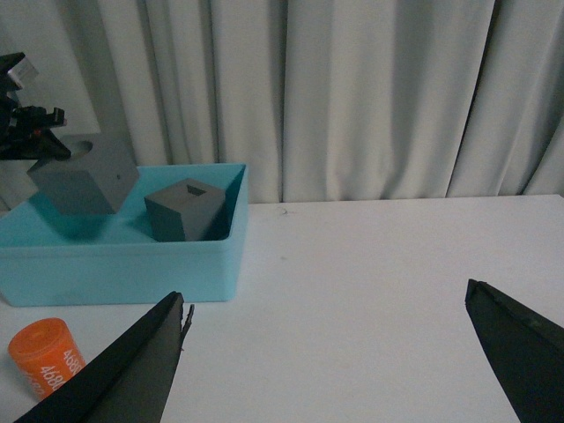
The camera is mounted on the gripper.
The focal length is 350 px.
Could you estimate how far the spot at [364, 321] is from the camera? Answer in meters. 0.432
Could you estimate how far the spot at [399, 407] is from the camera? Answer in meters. 0.336
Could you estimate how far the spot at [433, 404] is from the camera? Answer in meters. 0.338
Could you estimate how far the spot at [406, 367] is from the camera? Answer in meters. 0.373
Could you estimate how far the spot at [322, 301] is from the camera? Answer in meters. 0.462
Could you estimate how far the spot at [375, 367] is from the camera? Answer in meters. 0.374
